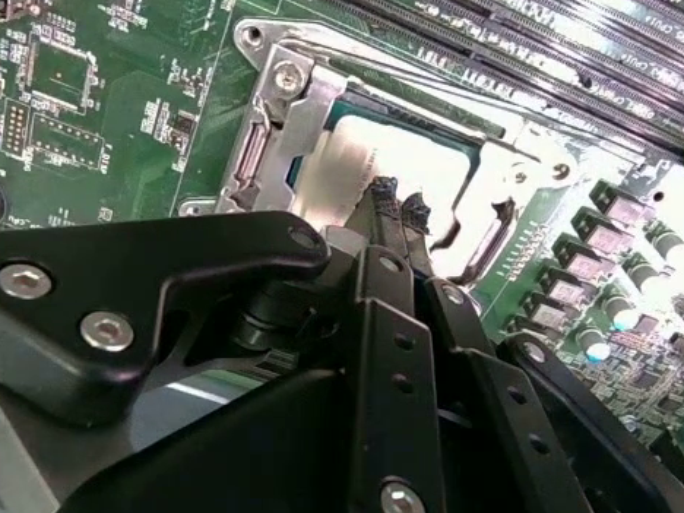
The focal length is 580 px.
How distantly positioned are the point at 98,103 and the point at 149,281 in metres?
0.100

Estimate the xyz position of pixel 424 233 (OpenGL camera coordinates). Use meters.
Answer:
(0.021, 0.006, -0.151)

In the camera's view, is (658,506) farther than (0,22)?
No

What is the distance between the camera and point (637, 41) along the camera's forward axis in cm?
14.8

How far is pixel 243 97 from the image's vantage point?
159mm

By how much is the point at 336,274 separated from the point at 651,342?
0.139 meters

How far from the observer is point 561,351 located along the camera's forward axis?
203mm

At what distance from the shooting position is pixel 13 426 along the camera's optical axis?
66 mm

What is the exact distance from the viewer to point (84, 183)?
0.173 m

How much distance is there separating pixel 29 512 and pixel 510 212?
14.3cm

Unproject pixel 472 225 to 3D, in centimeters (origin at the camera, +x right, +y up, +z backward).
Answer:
(3.8, 0.9, -16.8)

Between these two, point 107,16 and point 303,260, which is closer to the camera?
point 303,260

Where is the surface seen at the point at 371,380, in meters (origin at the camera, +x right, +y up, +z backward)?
(0.004, -0.017, -0.079)

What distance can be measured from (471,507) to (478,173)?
0.339 feet

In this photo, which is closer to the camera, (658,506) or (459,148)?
(658,506)

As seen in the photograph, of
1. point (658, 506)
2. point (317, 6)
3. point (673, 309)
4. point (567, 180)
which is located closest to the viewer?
point (658, 506)

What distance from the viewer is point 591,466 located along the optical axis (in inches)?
3.95

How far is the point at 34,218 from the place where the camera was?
0.180 metres

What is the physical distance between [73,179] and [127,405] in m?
0.121

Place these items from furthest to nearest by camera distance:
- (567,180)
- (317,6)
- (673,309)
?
1. (673,309)
2. (567,180)
3. (317,6)

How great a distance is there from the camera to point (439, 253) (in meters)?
0.172

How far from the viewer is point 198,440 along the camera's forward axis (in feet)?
0.221
